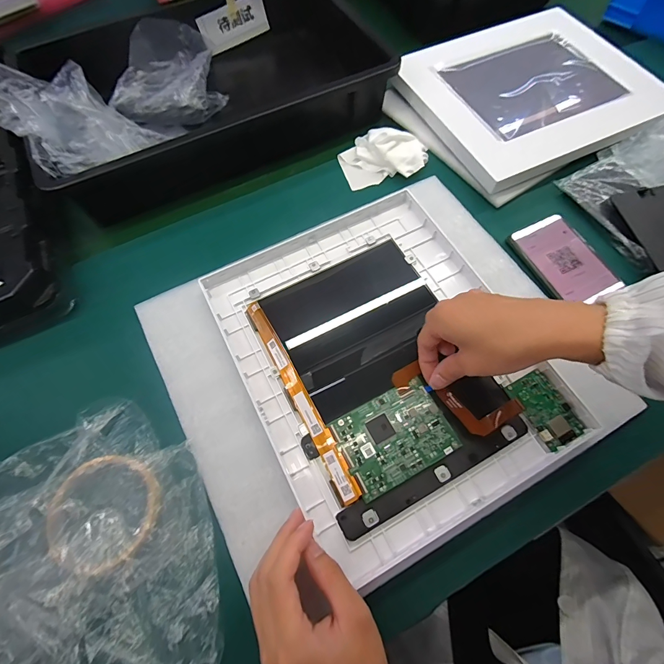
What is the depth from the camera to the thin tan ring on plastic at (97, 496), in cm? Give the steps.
Edge pixels: (104, 455), (104, 574)
True size parallel to the image plane ≈ 9.5 cm
Size in the image = 574 - 455 = 119 px
Focal length ≈ 360 px
Distance = focal length * true size / size in the image = 360 * 9.5 / 119 = 28.7 cm
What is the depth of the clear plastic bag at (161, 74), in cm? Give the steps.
Edge pixels: (109, 100), (228, 100)
True size parallel to the image plane ≈ 15.4 cm
Size in the image = 228 - 109 = 119 px
Distance = focal length * true size / size in the image = 360 * 15.4 / 119 = 46.6 cm
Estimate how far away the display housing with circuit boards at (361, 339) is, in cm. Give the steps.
Edge pixels: (211, 500), (535, 284)
True size parallel to the image plane ≈ 37.1 cm
Size in the image = sqrt((535 - 211)^2 + (500 - 284)^2) = 389 px
Distance = focal length * true size / size in the image = 360 * 37.1 / 389 = 34.3 cm
